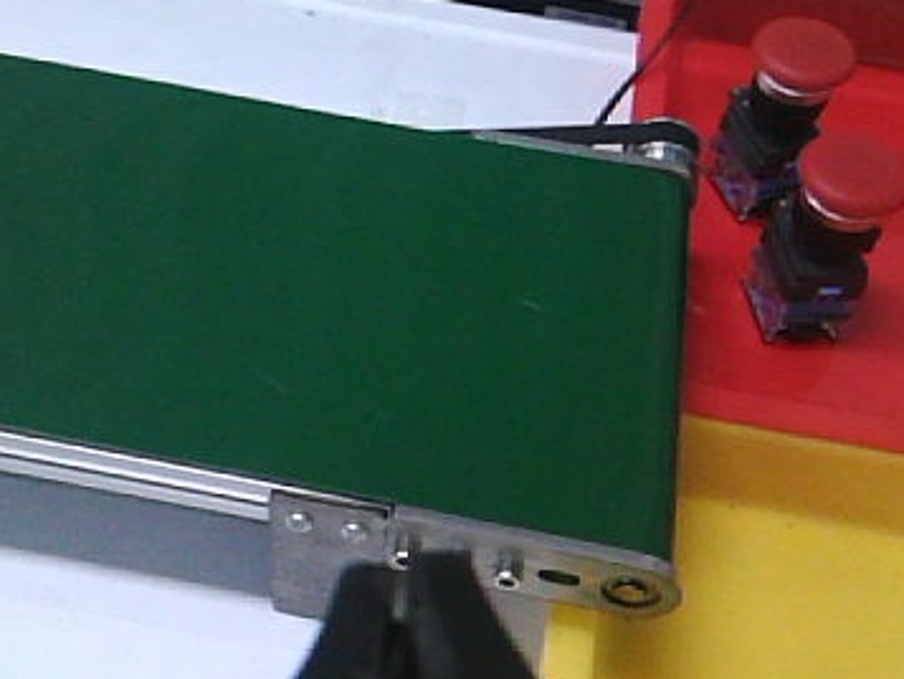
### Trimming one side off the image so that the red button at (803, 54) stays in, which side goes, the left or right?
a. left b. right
a.

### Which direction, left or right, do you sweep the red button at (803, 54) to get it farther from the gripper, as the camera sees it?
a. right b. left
a.

